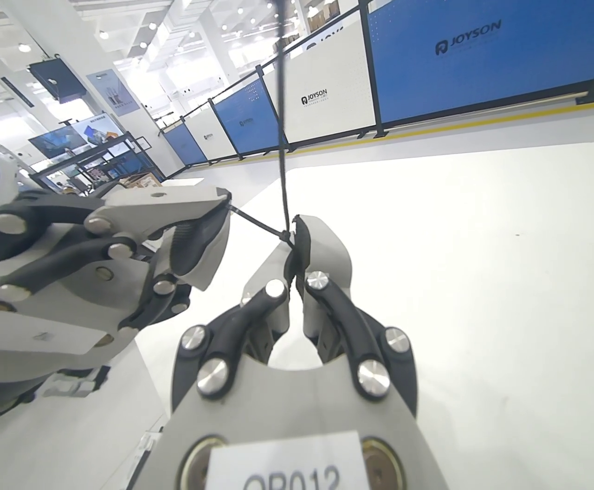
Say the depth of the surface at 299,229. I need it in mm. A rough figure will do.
110 millimetres
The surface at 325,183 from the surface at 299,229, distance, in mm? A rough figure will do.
406 millimetres
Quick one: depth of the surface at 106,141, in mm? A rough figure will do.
3124 millimetres
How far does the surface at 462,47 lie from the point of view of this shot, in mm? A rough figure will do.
1381 millimetres
